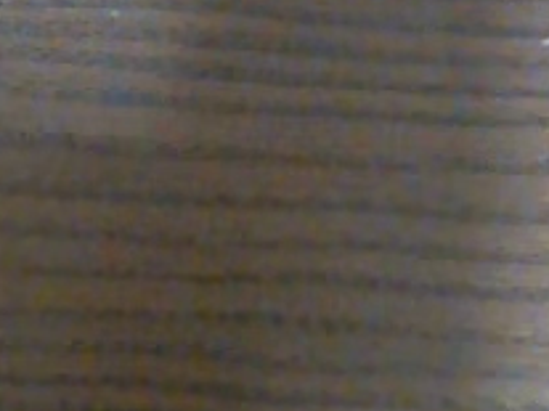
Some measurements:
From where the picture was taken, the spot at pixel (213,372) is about 10.3 cm away.
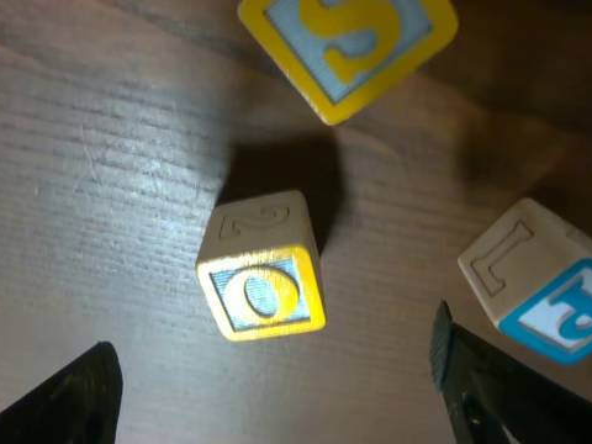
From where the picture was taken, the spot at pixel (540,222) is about 11.6 cm away.
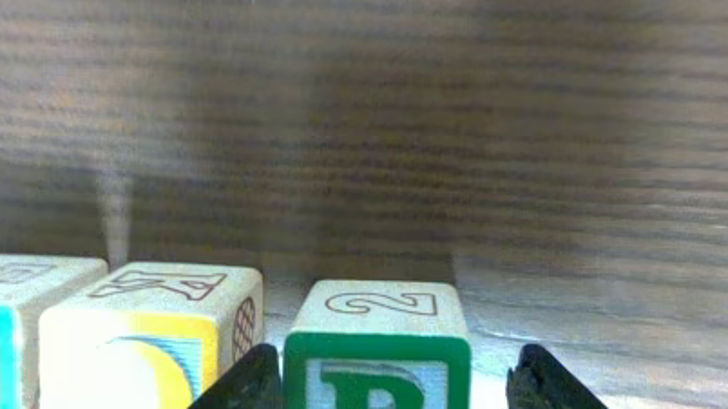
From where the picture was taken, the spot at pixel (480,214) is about 12.0 cm away.
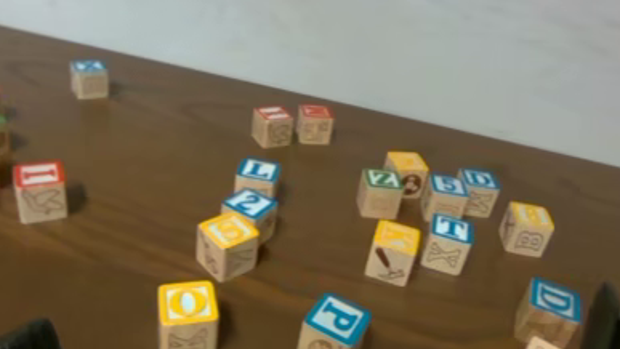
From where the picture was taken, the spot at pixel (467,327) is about 34.0 cm away.
